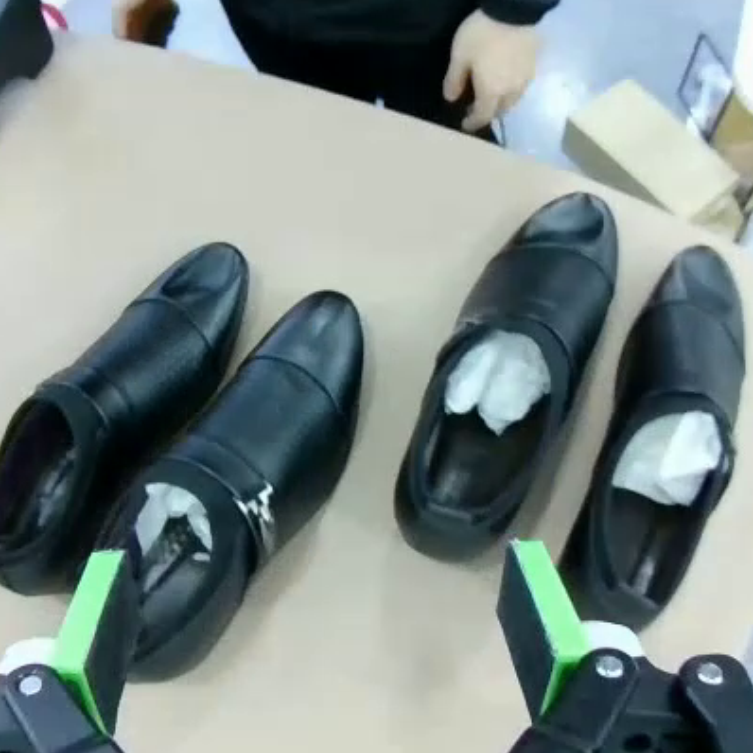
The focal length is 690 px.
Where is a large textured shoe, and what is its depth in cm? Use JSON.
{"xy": [504, 385], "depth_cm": 38.4}
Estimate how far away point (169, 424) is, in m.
0.431
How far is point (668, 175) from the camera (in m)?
1.267
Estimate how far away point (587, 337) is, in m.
0.379
